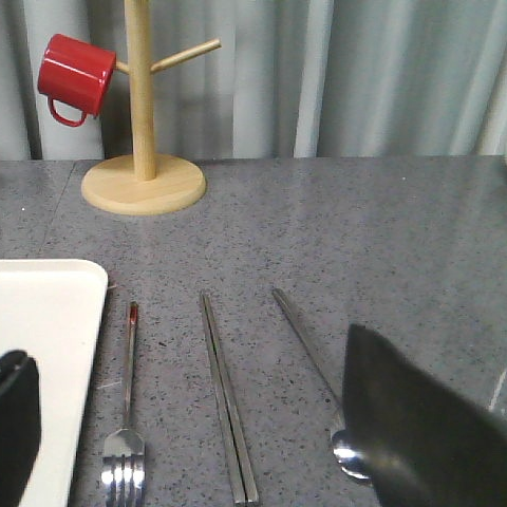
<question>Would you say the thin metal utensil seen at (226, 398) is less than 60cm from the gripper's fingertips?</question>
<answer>Yep.</answer>
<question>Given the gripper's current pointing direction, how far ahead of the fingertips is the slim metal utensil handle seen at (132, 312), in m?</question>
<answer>About 0.282m.</answer>
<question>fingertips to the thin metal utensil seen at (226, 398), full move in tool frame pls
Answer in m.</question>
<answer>Right: 0.024m, down: 0.153m, forward: 0.196m.</answer>
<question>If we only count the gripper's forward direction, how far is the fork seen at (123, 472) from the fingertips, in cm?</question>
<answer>About 13.9cm.</answer>
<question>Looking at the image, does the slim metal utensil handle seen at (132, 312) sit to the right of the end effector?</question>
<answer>Nope.</answer>
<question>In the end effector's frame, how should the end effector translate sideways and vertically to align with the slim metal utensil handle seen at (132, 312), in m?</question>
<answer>Left: 0.048m, down: 0.134m.</answer>
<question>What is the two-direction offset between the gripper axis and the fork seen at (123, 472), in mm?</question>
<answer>Left: 40mm, down: 162mm.</answer>
